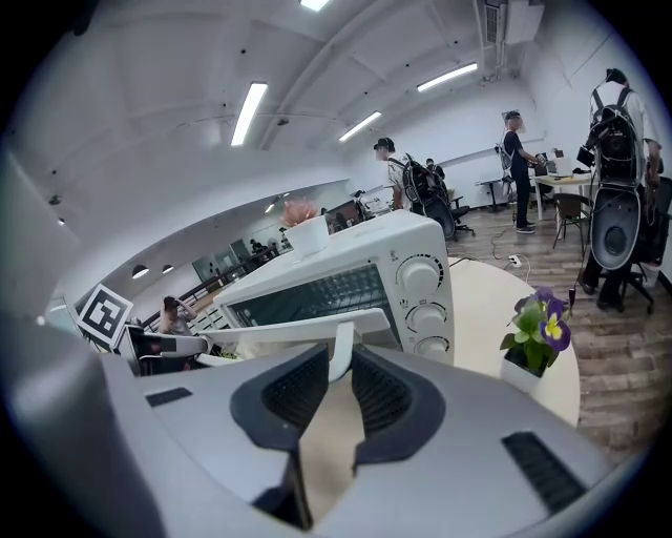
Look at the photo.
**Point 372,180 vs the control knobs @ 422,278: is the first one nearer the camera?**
no

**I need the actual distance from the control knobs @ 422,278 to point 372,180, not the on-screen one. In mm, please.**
5285 mm

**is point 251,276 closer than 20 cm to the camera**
no

